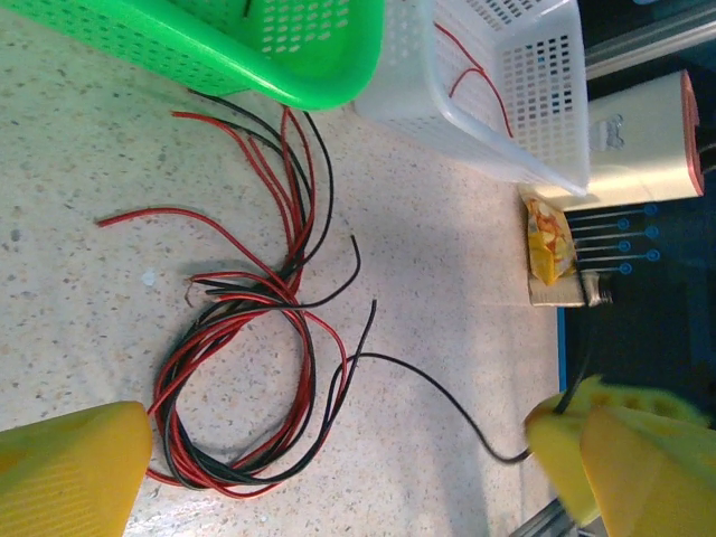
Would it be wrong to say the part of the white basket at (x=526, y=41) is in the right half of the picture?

No.

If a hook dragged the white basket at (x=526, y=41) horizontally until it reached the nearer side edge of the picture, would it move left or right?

Right.

